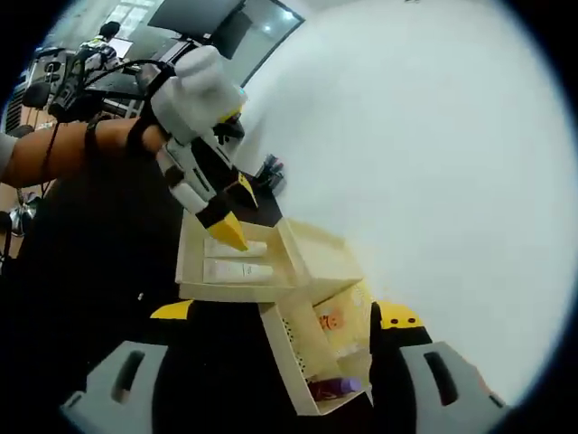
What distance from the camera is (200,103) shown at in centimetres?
12.1

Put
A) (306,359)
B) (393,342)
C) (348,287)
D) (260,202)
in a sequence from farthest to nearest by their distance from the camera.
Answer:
(260,202) → (348,287) → (306,359) → (393,342)

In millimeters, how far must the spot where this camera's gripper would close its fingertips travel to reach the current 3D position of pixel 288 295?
175

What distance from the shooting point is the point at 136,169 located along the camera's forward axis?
36.0 cm

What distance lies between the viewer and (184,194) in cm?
14.9

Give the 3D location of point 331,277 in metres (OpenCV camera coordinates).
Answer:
(0.075, 0.101, 0.300)

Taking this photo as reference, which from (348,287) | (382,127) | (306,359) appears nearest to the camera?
(306,359)

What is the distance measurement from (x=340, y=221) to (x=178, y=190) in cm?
43.4

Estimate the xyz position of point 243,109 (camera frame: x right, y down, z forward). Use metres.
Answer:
(-0.399, -0.990, 1.561)

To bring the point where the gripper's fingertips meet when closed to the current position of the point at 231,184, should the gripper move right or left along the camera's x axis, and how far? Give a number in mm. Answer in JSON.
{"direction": "left", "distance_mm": 76}

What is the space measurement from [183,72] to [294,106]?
908mm

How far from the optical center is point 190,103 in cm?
11.7

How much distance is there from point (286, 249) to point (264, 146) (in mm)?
788

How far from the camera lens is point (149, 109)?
12.4 centimetres

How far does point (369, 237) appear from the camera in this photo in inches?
16.79

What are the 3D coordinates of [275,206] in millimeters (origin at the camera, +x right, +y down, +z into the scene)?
(-39, -36, 715)

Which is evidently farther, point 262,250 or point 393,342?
point 262,250

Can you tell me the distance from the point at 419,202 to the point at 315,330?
0.342 metres

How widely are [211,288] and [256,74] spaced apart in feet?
7.576

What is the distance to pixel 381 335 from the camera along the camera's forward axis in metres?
0.070

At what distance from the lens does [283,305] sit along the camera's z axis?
311mm

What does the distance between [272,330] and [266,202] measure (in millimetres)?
473

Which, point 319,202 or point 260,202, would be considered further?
point 260,202

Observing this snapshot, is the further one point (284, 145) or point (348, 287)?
point (284, 145)

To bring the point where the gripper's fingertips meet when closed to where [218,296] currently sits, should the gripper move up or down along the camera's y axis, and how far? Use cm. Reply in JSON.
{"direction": "down", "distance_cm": 5.1}

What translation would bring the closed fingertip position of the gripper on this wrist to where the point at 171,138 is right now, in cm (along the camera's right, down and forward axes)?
(-11.2, -12.3, 0.8)

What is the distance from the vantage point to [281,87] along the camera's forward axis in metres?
1.093
